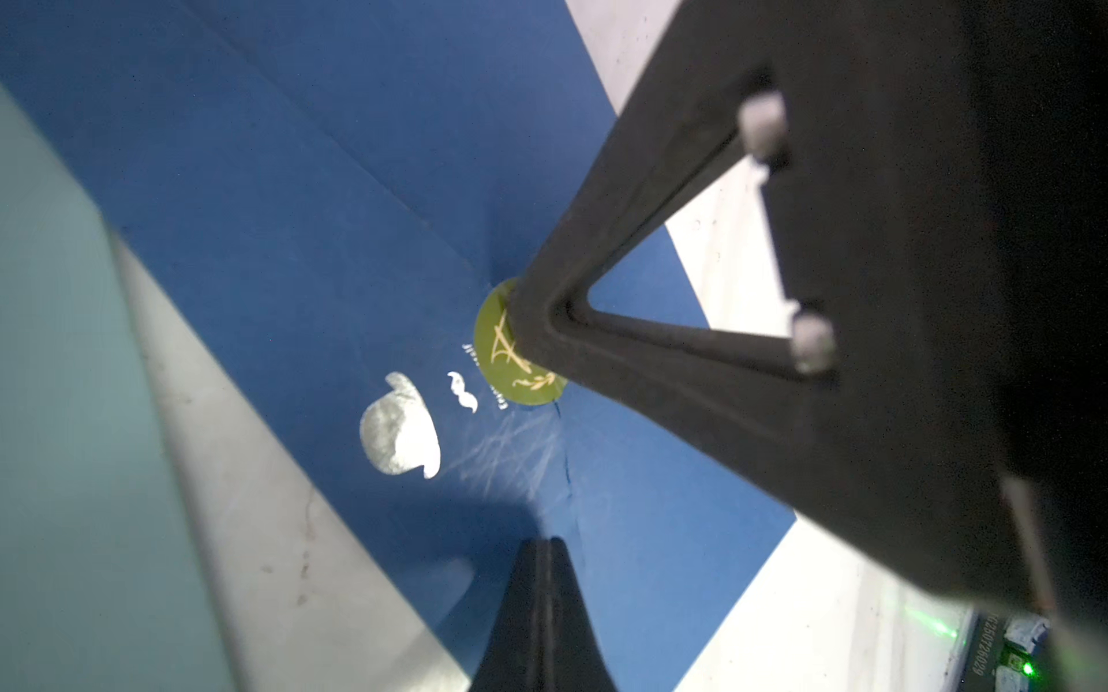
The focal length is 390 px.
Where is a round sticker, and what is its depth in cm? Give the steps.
Position in the image: (528, 385)
Edges: (485, 299), (538, 405)
Apparent span = √((538 - 485)² + (405 - 299)²) = 119 px
Physical span ≈ 2.7 cm
Distance from the camera = focal length × physical span / apparent span = 390 × 2.7 / 119 = 8.8 cm
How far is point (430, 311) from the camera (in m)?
0.086
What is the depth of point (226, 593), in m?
0.071
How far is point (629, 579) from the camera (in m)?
0.110
